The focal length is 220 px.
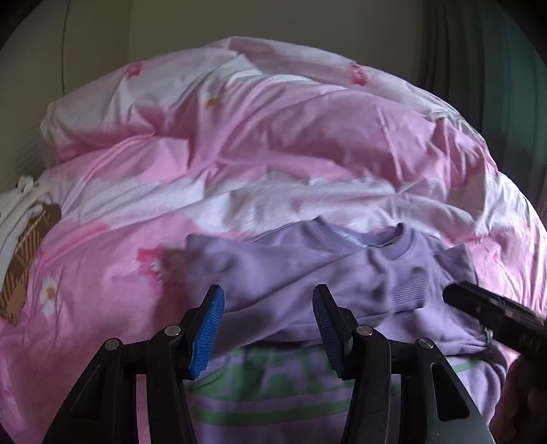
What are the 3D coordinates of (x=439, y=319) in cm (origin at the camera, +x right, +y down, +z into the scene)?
(19.3, 10.8, 17.8)

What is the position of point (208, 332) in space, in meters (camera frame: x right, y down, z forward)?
(-0.028, 0.048, 0.083)

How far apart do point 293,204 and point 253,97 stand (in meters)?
0.254

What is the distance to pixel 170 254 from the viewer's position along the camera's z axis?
0.748 ft

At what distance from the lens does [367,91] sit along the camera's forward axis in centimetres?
44.2

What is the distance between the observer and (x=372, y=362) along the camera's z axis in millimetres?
55

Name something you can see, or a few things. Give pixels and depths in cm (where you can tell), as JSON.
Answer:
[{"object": "dark green curtain", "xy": [500, 83]}, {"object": "rumpled pink floral duvet", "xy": [271, 136], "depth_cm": 39.5}, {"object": "small purple shirt", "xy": [342, 277], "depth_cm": 16.1}]

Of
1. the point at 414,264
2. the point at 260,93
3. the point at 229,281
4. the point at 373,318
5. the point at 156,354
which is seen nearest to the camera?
the point at 156,354

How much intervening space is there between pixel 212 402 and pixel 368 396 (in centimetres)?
12.4

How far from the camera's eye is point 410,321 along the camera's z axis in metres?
0.163

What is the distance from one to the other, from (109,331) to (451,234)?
50.5 centimetres

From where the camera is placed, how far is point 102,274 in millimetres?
180

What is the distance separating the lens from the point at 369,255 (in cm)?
18.0

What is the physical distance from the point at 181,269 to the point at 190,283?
0.042m

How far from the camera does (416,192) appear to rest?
1.046 ft

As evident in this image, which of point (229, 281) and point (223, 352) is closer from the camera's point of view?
point (223, 352)

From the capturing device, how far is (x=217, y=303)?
0.102 m
